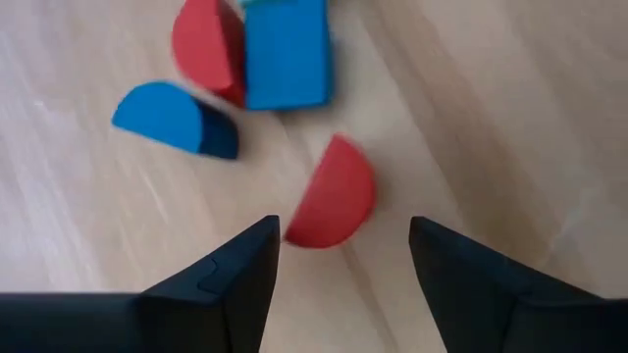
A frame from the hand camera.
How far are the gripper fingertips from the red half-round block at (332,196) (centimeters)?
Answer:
Approximately 1.5 centimeters.
